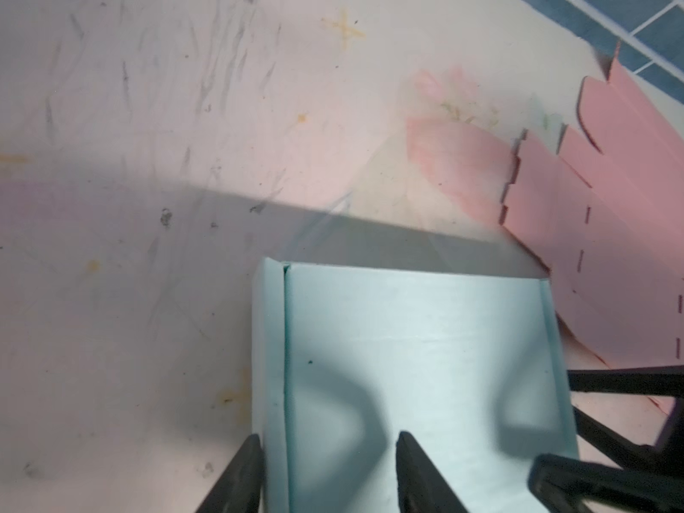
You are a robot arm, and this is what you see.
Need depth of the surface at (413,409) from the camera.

10.3 centimetres

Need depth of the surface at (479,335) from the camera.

12.8 centimetres

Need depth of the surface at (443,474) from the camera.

10.3 centimetres

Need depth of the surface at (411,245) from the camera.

18.5 centimetres

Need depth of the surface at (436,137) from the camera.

21.5 centimetres

